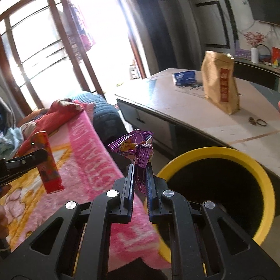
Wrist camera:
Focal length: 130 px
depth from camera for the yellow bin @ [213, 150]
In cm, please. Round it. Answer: 28
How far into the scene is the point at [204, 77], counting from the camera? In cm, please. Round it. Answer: 52
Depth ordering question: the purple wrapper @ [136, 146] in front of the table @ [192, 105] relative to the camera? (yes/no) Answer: Yes
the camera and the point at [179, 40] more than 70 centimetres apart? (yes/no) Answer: Yes
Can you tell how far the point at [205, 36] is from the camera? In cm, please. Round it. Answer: 142
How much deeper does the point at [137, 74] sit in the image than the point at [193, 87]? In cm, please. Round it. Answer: 196
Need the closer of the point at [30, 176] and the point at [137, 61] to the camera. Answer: point at [30, 176]
